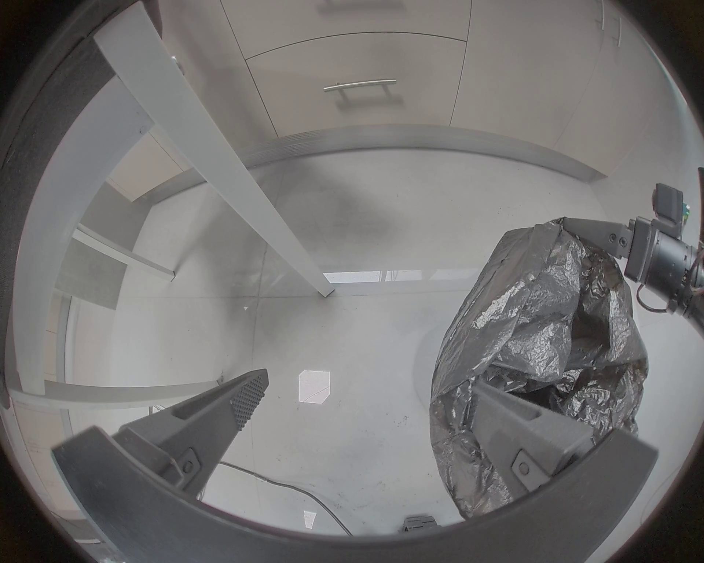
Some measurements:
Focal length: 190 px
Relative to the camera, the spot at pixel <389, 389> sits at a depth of 307 mm.
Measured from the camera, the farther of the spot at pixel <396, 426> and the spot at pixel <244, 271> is the spot at pixel <244, 271>.
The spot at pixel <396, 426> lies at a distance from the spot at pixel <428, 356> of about 140 mm.
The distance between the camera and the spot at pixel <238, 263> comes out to 431 mm.
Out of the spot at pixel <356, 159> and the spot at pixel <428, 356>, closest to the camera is the spot at pixel <428, 356>.
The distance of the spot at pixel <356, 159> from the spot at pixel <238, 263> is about 441 mm.
